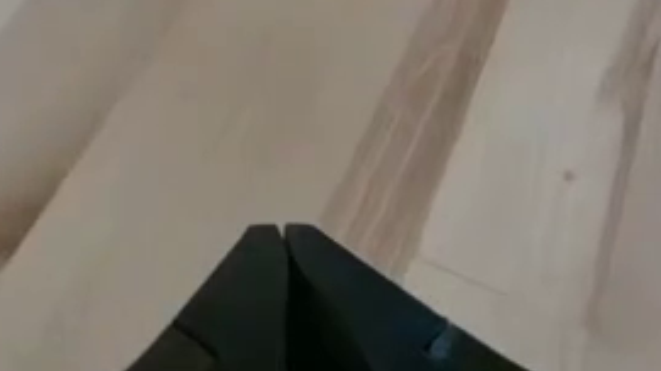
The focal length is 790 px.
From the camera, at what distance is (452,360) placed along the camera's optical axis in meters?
0.071

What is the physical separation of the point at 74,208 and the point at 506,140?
12.2cm

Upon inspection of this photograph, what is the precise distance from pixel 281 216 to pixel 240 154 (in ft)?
0.071

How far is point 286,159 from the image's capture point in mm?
219

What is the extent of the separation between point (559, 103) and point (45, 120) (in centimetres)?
14.9

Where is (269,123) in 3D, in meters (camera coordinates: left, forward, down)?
(0.018, 0.224, -0.018)

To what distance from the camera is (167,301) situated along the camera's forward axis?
7.66 inches

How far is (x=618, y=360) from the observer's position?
8.11 inches

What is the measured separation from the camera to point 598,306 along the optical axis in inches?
8.37

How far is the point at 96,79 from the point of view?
223 mm

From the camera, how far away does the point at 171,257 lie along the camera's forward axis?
0.200 m

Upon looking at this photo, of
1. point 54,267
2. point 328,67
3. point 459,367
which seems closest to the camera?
point 459,367

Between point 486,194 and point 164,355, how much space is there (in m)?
0.166

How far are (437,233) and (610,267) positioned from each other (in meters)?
0.044

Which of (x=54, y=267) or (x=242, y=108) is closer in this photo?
(x=54, y=267)

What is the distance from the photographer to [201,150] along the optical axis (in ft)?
0.711

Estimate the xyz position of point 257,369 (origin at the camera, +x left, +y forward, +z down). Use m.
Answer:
(0.006, 0.066, 0.015)

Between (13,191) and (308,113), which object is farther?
(308,113)

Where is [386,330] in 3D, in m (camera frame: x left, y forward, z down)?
(-0.005, 0.076, 0.013)

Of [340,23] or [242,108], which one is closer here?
[242,108]

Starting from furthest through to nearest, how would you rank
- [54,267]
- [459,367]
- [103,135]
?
[103,135], [54,267], [459,367]

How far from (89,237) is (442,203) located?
94 millimetres

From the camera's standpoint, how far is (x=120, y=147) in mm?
213
